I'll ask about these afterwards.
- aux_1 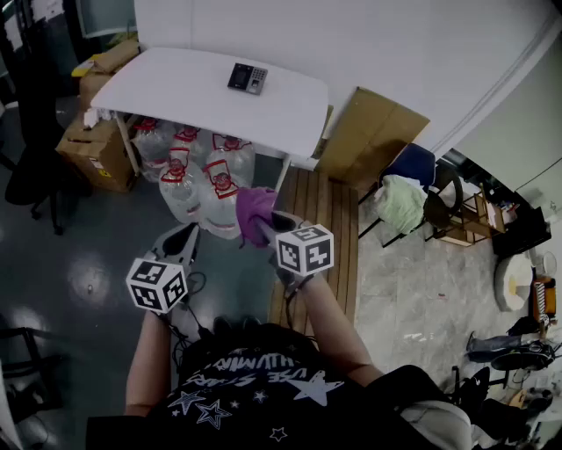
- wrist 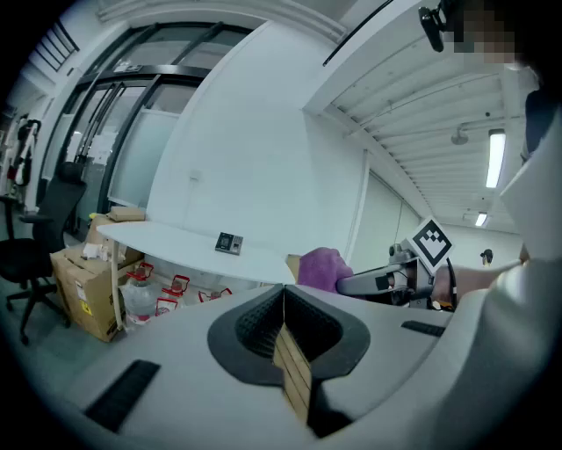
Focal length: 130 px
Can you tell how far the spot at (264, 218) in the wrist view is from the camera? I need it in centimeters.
129.7 centimetres
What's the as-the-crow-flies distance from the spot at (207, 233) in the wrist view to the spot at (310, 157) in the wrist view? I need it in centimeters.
136.8 centimetres
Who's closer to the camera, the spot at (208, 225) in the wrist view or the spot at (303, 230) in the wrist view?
The spot at (208, 225) in the wrist view
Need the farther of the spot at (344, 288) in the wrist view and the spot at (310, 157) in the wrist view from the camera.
The spot at (310, 157) in the wrist view
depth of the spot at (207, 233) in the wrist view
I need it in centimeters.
112.3 centimetres
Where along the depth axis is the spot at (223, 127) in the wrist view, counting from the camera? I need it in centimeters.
107.0 centimetres
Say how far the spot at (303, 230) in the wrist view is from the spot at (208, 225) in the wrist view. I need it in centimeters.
97.3 centimetres
